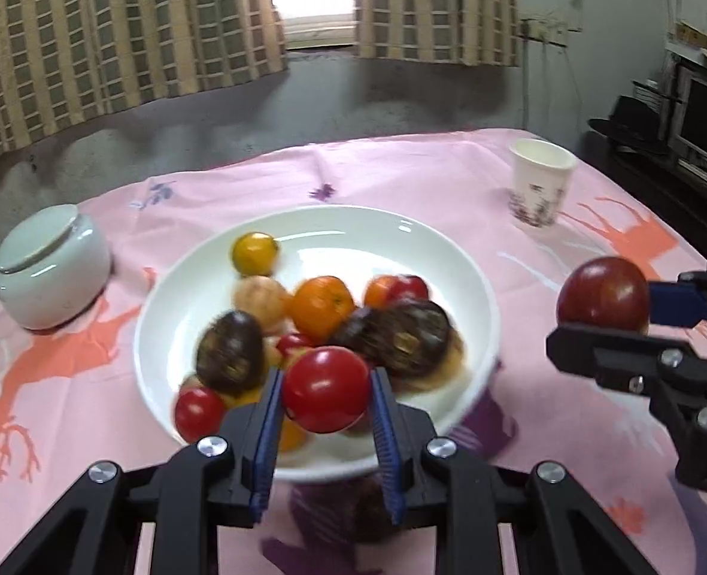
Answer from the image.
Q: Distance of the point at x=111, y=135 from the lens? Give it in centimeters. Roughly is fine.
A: 75 centimeters
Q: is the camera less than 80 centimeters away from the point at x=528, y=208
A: yes
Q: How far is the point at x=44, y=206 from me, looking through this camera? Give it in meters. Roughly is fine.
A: 0.77 meters
